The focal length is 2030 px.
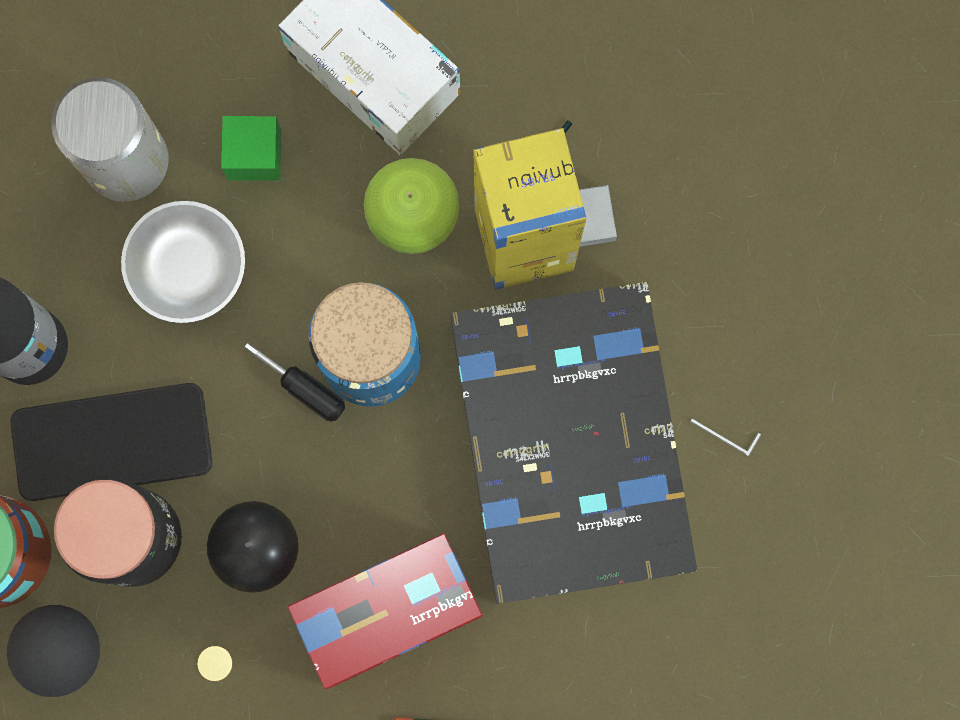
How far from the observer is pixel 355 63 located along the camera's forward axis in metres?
1.495

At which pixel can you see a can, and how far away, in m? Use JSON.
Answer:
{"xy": [110, 139], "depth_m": 1.434}

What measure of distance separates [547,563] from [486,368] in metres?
0.151

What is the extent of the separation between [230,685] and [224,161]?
0.390 metres

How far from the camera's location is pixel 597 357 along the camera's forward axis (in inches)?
59.23

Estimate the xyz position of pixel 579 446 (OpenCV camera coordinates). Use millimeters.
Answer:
(73, 64, 1495)

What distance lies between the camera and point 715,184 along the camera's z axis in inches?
61.17

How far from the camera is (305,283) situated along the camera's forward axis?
1.544 meters

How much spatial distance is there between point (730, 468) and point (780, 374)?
81 millimetres

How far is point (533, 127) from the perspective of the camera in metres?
1.560

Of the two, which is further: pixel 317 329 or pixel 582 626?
pixel 582 626

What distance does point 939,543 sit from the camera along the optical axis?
1.517 metres

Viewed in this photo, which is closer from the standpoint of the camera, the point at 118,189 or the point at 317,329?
the point at 317,329

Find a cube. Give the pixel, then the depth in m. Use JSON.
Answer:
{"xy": [251, 148], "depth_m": 1.517}

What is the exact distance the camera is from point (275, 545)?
1457 mm

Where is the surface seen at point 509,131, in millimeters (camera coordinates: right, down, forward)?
(23, -176, 1560)

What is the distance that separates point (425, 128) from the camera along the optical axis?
5.104 ft

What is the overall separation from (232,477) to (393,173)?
25.9 centimetres
